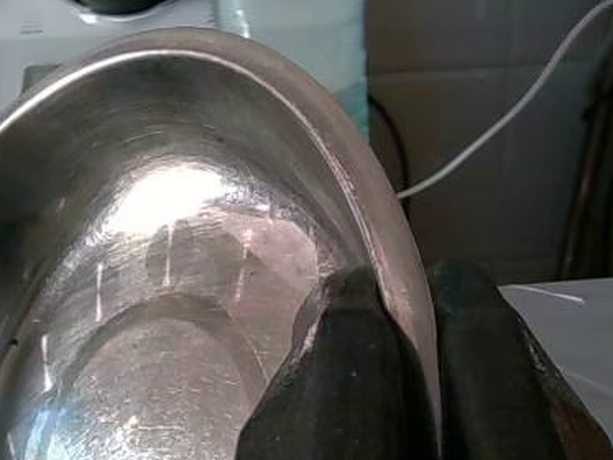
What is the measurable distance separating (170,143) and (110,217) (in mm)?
30

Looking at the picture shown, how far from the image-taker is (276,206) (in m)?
0.133

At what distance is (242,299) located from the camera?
13.7 centimetres

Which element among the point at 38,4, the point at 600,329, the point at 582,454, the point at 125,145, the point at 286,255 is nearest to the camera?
the point at 582,454

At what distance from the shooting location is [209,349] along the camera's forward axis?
13.8cm

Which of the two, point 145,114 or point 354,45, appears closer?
point 145,114

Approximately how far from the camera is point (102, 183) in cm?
16.5

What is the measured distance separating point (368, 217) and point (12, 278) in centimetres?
12.7

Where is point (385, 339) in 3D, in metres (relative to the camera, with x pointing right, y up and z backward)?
(0.009, -0.012, -0.071)

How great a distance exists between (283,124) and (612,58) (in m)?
0.564

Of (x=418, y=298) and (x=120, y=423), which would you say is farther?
(x=120, y=423)

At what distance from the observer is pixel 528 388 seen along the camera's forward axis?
6.4cm

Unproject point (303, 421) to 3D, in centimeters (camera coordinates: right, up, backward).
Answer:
(0.0, -1.8, -6.2)

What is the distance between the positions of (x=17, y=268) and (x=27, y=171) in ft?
0.096

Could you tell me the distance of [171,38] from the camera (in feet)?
0.408

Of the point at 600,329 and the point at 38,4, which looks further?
the point at 38,4

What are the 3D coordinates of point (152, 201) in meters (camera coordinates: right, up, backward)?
(-0.036, 0.007, -0.160)

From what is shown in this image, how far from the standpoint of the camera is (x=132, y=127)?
5.92 inches

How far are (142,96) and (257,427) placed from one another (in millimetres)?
92

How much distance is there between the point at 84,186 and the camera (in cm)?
16.7

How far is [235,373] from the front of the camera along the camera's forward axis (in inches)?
5.14

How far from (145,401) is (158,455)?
0.043 feet

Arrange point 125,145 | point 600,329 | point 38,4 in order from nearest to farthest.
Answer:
1. point 125,145
2. point 600,329
3. point 38,4
